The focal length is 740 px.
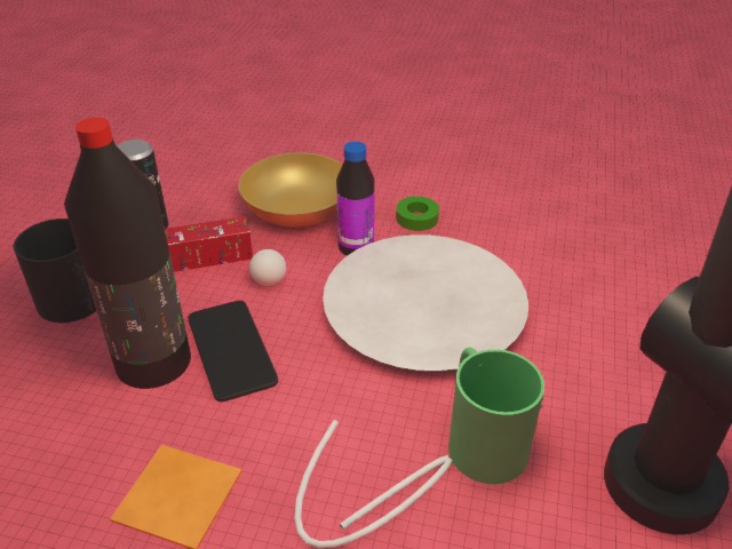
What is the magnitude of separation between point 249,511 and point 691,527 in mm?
419

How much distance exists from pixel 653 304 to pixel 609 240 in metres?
0.139

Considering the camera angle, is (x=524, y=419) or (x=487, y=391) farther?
(x=487, y=391)

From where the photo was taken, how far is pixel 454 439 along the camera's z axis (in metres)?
0.749

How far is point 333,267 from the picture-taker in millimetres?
1019

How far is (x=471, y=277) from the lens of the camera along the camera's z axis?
0.991 m

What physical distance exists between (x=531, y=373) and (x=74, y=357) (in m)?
0.532

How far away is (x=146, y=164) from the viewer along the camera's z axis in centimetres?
100.0

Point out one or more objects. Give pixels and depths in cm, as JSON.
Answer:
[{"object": "ball", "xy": [268, 267], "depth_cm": 95.6}, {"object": "mug", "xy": [54, 277], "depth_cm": 88.7}, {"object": "bowl", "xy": [292, 189], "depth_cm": 115.5}]

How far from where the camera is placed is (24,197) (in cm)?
115.1

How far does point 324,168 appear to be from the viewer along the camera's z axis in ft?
3.775

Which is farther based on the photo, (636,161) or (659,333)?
(636,161)

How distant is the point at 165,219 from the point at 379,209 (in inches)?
12.36

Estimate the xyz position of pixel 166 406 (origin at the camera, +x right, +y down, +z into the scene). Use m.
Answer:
(-0.222, 0.147, 0.829)

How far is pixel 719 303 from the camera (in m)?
0.564

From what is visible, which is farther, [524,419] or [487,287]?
[487,287]

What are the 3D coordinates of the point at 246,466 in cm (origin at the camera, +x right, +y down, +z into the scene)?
(-12.3, 19.7, 76.7)

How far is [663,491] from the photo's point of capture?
70.4 centimetres
